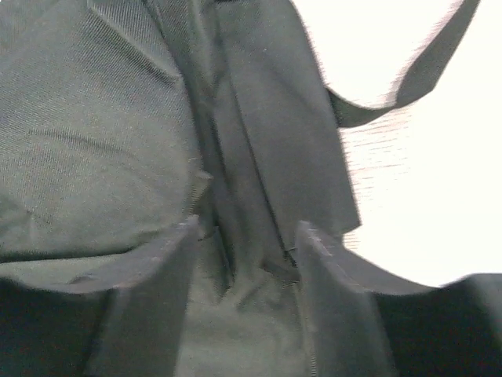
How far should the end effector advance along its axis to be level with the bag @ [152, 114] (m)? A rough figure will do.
0.08 m from the fingertips.

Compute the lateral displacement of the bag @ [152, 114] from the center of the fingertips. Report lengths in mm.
Maybe 61 mm to the left.

